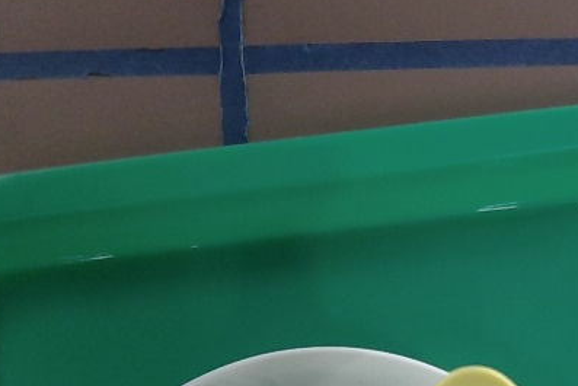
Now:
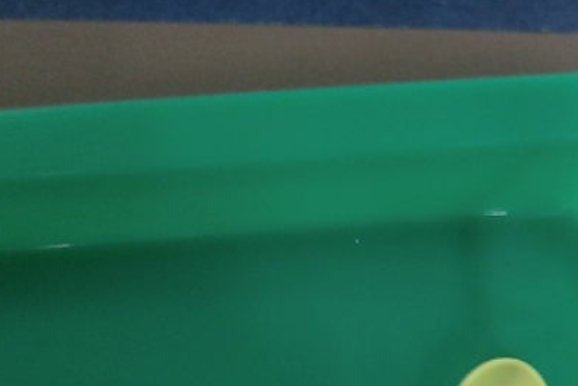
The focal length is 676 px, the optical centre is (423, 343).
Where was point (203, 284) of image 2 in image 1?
[478, 245]
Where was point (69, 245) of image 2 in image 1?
[388, 222]
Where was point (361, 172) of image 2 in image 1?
out of view
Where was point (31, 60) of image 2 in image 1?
[354, 97]
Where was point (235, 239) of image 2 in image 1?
[500, 212]
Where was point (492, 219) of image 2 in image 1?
out of view
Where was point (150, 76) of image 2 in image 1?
[436, 104]
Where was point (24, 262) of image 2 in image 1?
[355, 236]
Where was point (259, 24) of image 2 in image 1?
[509, 66]
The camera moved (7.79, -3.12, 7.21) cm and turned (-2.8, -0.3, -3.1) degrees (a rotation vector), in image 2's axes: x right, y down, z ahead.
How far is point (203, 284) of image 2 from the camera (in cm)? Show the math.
In image 1: (478, 245)
Lens distortion: small
Corrected for the turn = (478, 245) rotated by (2.8, 0.3, 3.1) degrees = (488, 214)
Disparity in x = 488 − 203 = 285 px
Pixels from centre = 488 − 423 = 65 px
Depth = (focal length × move right − pixels from centre × move ahead) ÷ disparity = (676 × 7.79 − 65 × 7.21) ÷ 285 = (5266.04 − 468.65) ÷ 285 = 4797.39 ÷ 285 = 16.8 cm
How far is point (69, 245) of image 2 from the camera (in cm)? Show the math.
In image 1: (388, 222)
Lens distortion: small
Corrected for the turn = (388, 222) rotated by (2.8, 0.3, 3.1) degrees = (399, 186)
Disparity in x = 399 − 69 = 330 px
Pixels from centre = 399 − 423 = -24 px
Depth = (focal length × move right − pixels from centre × move ahead) ÷ disparity = (676 × 7.79 − (-24) × 7.21) ÷ 330 = (5266.04 − (-173.04)) ÷ 330 = 5439.08 ÷ 330 = 16.5 cm
